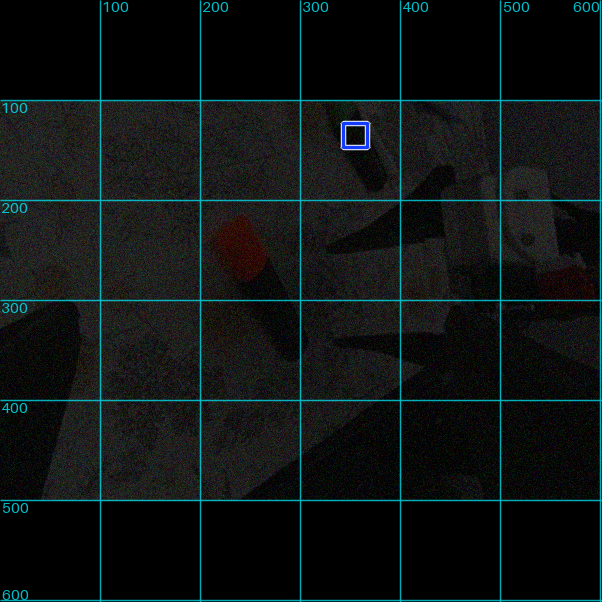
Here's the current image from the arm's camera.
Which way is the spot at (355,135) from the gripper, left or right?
right
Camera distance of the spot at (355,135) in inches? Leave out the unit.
19.3
